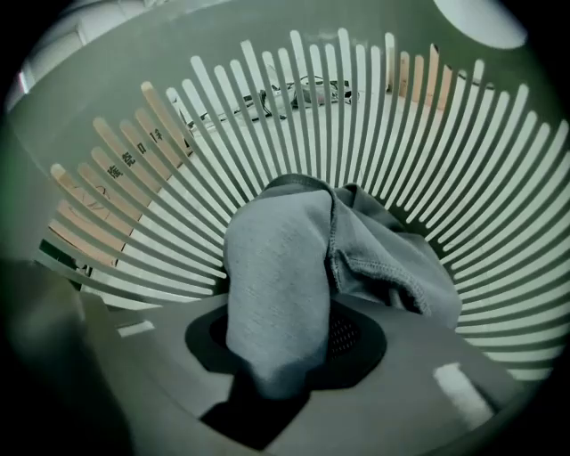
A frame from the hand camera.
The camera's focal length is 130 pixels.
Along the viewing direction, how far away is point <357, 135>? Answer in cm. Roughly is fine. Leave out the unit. 39
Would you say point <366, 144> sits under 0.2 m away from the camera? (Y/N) N
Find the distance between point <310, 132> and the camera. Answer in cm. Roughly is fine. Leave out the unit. 44
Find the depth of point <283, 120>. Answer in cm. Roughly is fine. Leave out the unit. 58
